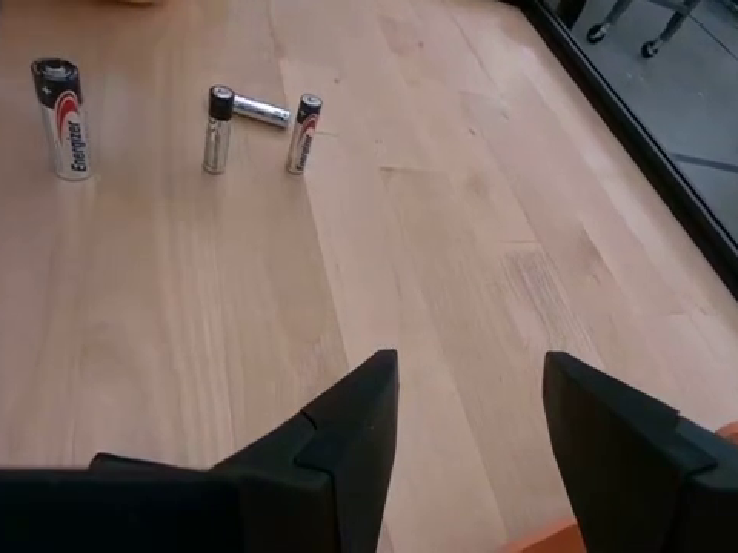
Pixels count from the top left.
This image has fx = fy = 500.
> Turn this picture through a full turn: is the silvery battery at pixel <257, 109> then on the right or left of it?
left
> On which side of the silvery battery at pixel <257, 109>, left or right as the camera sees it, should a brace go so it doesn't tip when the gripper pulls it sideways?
right
